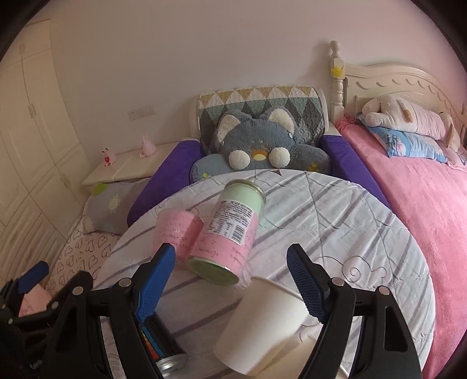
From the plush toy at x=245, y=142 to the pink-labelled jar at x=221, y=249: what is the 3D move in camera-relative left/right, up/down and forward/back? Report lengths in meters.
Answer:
0.078 meters left / 0.308 meters down / 0.594 meters back
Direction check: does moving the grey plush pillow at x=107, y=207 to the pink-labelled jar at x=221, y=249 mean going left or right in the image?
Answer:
right
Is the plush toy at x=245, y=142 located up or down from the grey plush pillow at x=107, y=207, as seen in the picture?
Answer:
up
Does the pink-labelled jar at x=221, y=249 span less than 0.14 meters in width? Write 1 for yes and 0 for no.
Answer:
1
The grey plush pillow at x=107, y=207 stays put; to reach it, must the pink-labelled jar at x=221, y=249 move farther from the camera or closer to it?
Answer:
farther
